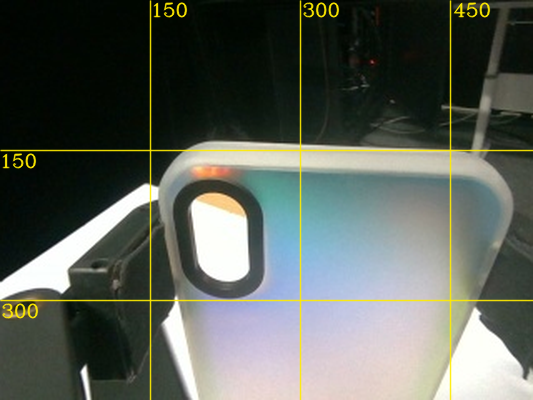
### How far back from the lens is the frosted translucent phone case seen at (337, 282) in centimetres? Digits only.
8.1

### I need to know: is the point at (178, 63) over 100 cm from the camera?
yes

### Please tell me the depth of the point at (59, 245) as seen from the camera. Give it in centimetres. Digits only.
54.4

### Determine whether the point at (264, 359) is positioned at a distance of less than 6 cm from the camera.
no

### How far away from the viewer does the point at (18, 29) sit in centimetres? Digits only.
98.0

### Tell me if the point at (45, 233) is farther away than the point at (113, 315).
yes

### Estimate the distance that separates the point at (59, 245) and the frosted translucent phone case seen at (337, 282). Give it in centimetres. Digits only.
56.5

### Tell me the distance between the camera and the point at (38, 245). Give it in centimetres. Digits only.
116.7

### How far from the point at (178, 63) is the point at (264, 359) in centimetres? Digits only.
153.3

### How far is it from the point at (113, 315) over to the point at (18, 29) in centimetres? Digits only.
120.2

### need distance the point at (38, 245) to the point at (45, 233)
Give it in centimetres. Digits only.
4.0

